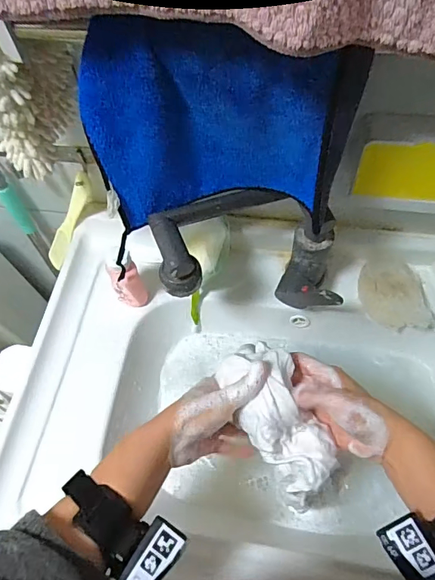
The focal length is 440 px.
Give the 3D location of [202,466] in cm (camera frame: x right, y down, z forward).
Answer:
(-2.1, 24.0, 59.3)

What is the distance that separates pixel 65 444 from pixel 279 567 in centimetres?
29.6

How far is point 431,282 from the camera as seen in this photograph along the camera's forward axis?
62.5 centimetres

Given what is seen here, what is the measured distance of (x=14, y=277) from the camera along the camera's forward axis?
2.621ft

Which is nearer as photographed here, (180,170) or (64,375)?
(180,170)

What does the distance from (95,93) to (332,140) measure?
0.640 feet

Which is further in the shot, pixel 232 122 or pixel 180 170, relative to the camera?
pixel 180 170

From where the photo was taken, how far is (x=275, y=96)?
354mm

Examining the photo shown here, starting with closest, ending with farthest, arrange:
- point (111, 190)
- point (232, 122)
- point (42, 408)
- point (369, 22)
point (369, 22) < point (232, 122) < point (111, 190) < point (42, 408)

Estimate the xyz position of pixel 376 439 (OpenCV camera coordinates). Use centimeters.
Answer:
(14.8, 13.8, 40.4)

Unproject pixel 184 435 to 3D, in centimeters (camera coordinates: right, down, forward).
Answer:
(-3.0, 13.3, 40.0)

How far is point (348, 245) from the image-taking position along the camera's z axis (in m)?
0.627

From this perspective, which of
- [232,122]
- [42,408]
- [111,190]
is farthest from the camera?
[42,408]

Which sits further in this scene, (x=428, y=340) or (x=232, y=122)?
(x=428, y=340)

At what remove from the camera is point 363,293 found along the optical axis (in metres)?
0.611

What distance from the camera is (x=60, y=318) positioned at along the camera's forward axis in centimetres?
60.7

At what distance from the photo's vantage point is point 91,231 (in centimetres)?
65.9

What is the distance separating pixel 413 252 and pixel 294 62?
0.402 metres

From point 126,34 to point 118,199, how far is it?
0.155 m

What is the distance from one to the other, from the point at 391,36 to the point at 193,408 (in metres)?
0.327

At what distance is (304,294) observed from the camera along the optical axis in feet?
1.813

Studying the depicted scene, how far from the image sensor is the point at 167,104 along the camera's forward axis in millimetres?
373

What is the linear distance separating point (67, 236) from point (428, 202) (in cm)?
51.2
